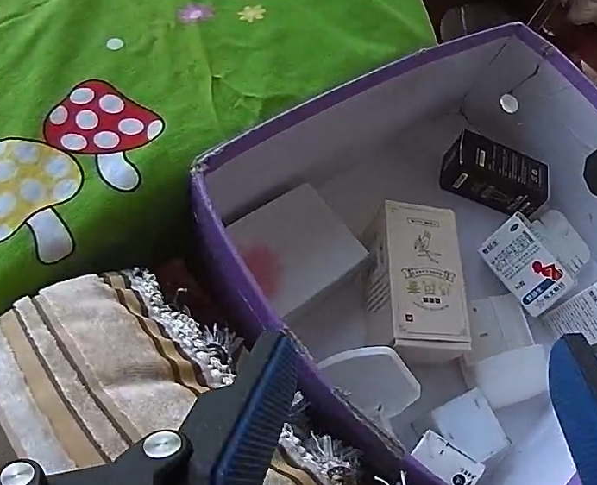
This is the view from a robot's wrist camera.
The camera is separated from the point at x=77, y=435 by 139 millimetres.
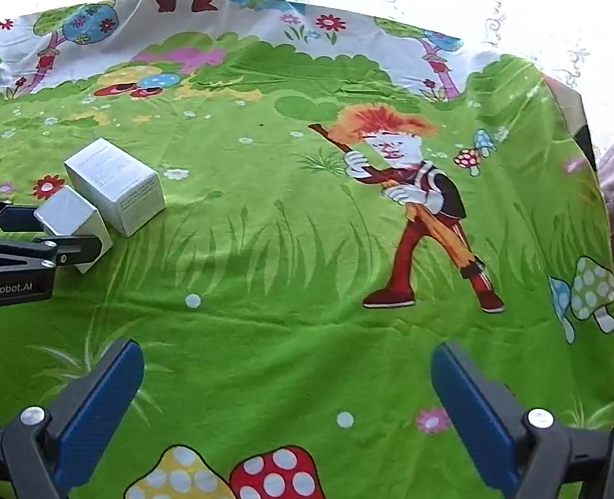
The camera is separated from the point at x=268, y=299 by 233 millimetres.
